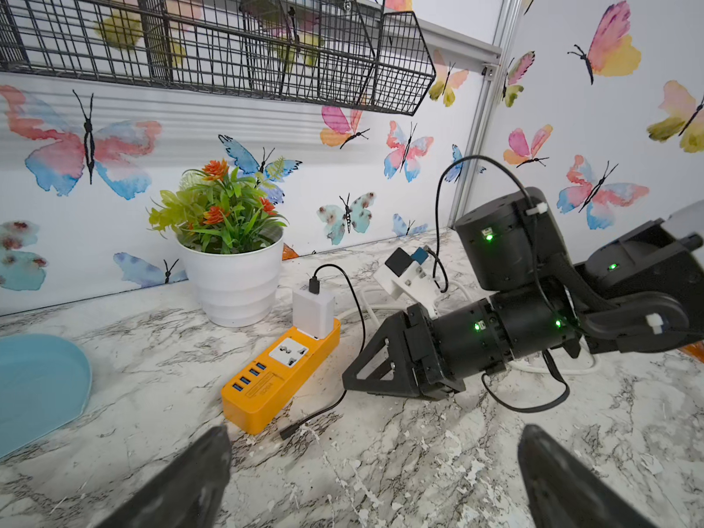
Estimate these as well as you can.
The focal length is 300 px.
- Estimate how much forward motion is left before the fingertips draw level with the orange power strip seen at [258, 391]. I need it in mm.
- 148mm
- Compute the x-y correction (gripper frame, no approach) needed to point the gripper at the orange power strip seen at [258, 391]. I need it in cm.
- left 11.0cm and down 14.5cm
